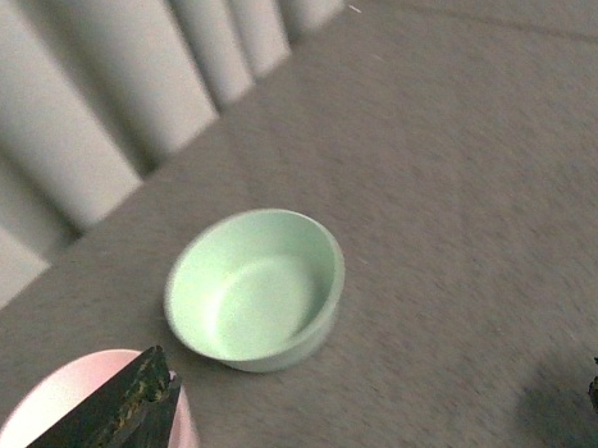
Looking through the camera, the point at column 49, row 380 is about 12.6 in away.
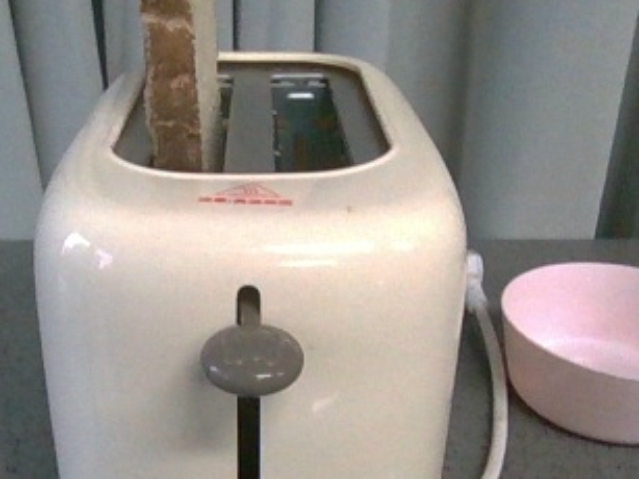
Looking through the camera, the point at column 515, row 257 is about 23.4 in away.
